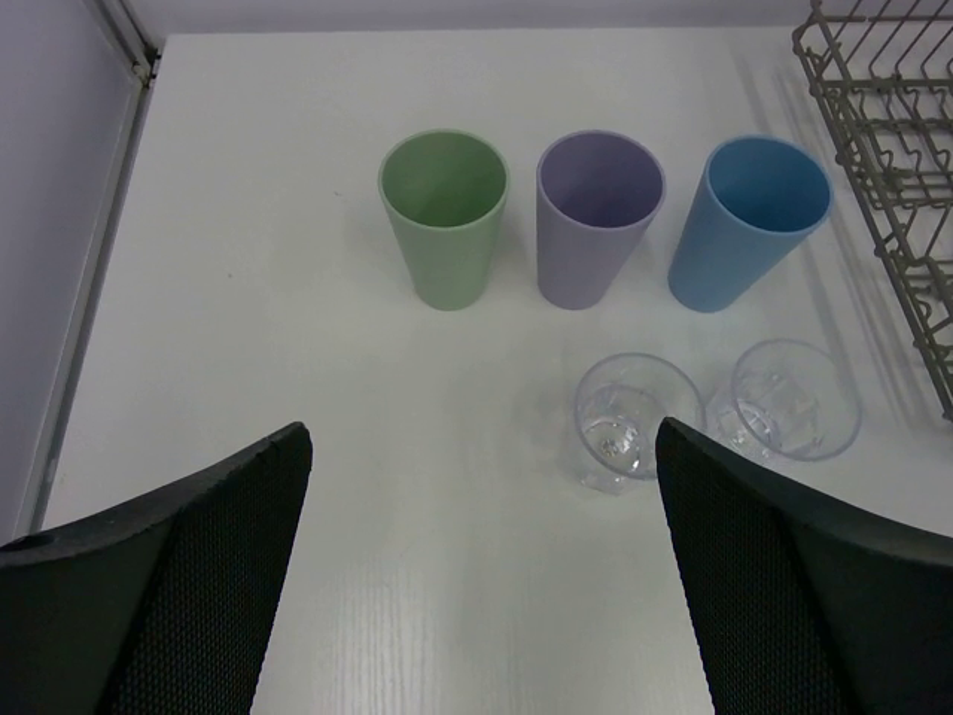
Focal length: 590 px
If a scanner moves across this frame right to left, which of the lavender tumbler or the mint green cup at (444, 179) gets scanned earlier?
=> the lavender tumbler
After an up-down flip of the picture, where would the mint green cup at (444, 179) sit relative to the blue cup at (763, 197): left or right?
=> left
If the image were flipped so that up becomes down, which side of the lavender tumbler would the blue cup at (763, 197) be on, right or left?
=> right
